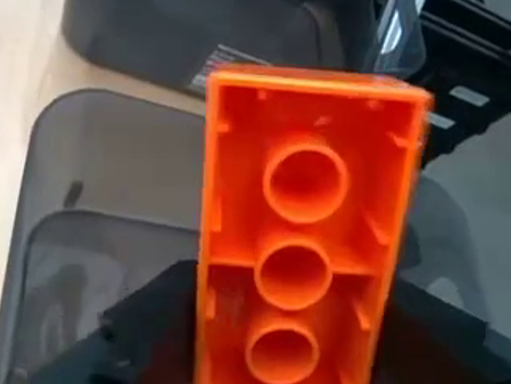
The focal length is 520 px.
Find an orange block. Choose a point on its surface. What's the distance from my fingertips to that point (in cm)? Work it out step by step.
Where the fingertips would meet: at (282, 289), depth: about 11.0 cm
Orange block: at (314, 131), depth: about 8.1 cm
Ahead = object depth - fingertip depth = 8.1 - 11.0 = -2.9 cm
Right of the fingertips: about 0.2 cm
Down from the fingertips: about -3.0 cm
Straight-line distance = sqrt(ahead^2 + right^2 + down^2) = sqrt((-2.9)^2 + 0.2^2 + (-3.0)^2) = 4.2 cm
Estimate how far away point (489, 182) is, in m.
1.857
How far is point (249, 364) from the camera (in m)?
0.088
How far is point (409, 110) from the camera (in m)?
0.076
